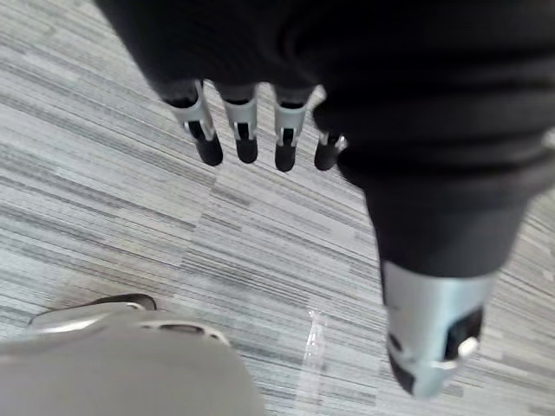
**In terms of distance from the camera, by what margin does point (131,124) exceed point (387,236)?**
505 millimeters

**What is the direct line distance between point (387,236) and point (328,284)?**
622 millimeters

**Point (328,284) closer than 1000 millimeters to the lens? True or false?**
true

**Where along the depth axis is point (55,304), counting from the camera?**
455 millimeters

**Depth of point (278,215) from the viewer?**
652 millimeters

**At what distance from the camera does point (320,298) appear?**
641 millimeters

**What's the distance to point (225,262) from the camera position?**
576 millimeters

